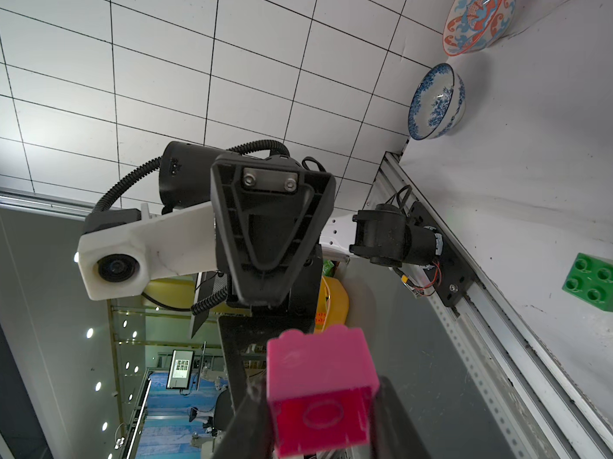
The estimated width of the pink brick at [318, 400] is 30 millimetres.
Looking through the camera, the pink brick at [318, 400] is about 76 millimetres away.
